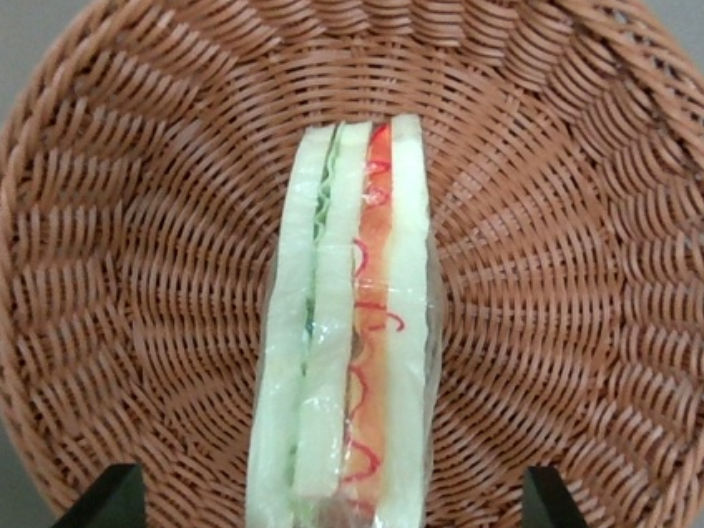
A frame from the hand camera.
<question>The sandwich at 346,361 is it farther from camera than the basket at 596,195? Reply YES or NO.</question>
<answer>NO</answer>
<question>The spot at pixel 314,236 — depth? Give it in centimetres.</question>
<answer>The spot at pixel 314,236 sits about 21.1 centimetres away.</answer>
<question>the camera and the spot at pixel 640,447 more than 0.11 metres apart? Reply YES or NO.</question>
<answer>YES</answer>
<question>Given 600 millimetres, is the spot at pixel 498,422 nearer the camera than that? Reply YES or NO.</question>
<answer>YES</answer>
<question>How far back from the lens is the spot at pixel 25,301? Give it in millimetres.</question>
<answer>263 millimetres.</answer>
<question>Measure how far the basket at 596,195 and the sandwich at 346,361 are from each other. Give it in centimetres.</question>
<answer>My estimate is 13.7 centimetres.</answer>
